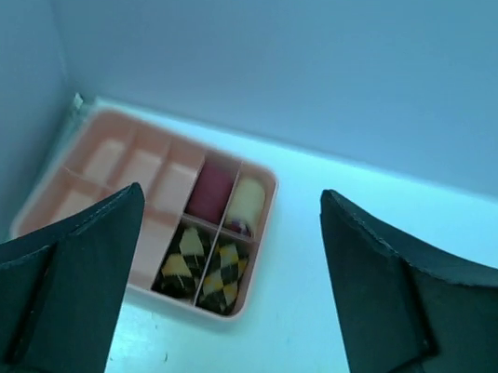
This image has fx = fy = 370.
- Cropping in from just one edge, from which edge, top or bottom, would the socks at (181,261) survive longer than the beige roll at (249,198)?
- top
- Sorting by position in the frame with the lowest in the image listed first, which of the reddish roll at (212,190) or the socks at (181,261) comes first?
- the socks
